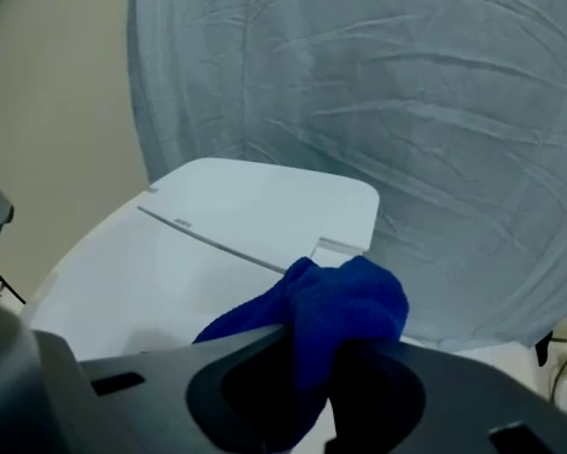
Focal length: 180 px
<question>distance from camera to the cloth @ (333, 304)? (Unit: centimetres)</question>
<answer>Estimated at 9.0 centimetres.</answer>
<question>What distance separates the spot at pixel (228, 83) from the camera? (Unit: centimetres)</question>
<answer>That's 37.8 centimetres.</answer>
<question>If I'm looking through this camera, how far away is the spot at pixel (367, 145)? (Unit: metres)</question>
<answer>Looks like 0.292 metres.</answer>
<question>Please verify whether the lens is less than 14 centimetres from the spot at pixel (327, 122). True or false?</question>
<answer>false</answer>
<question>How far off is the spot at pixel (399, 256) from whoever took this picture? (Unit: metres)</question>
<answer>The camera is 0.370 metres from the spot at pixel (399, 256).</answer>
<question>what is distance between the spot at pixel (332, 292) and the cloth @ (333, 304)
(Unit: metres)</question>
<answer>I'd say 0.007 metres.</answer>
